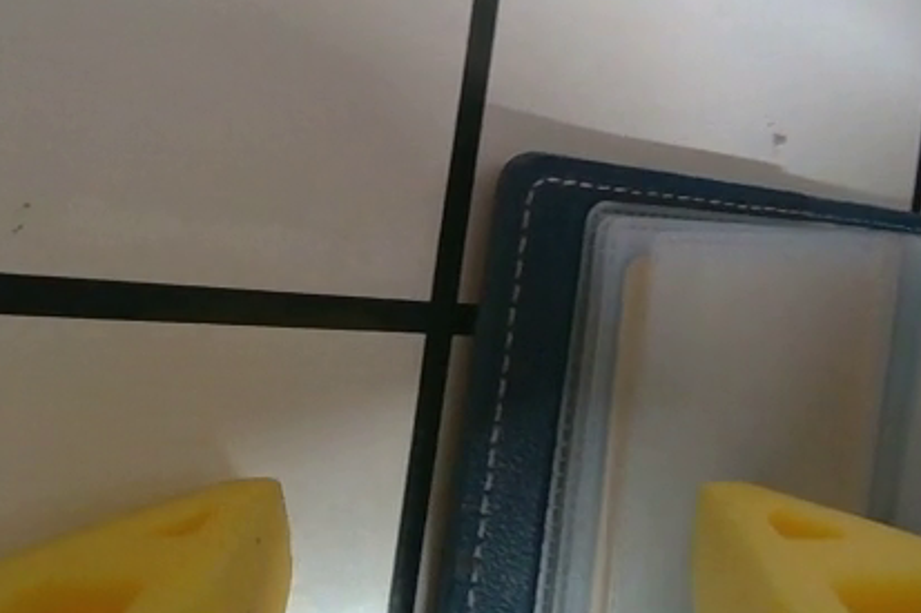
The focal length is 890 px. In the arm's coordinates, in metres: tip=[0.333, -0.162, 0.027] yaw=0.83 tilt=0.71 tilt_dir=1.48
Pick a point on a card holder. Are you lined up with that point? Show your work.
Card holder: at (772, 442)
Spot straight below the gripper: (408, 472)
Gap right in the picture ~ 0.054 m
Gap up in the picture ~ -0.002 m
Picture right, in the arm's axes = (cos(yaw), sin(yaw)) = (cos(0.83), sin(0.83)) = (0.675, 0.738)
Picture up, in the arm's axes = (-sin(yaw), cos(yaw)) = (-0.738, 0.675)
Move = gap right * picture right + gap up * picture up = 0.054 * (0.675, 0.738) + (-0.002) * (-0.738, 0.675) = (0.038, 0.039) m
Target = tip + move = (0.333, -0.162) + (0.038, 0.039) = (0.371, -0.123) m
Distance to move = sqrt(0.038**2 + 0.039**2) = 0.054 m
Lined up (within 0.02 m)? 0.054 >= 0.02, so no
